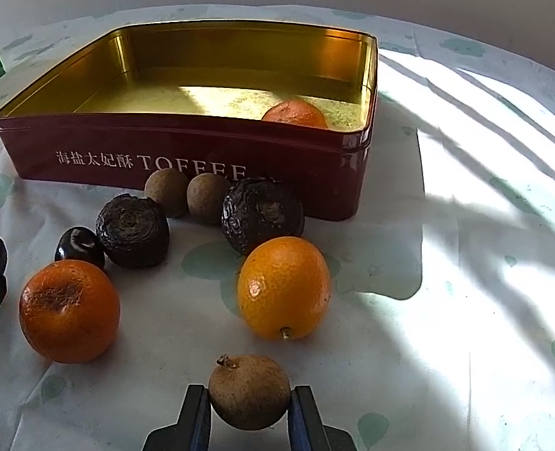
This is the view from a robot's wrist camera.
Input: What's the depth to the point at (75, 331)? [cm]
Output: 12.0 cm
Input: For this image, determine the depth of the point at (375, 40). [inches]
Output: 10.5 in
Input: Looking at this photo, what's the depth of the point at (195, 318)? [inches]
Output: 6.0 in
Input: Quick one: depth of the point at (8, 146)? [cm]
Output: 20.8 cm
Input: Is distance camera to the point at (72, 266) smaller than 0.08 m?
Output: No
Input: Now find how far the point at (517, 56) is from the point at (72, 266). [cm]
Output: 59.5 cm
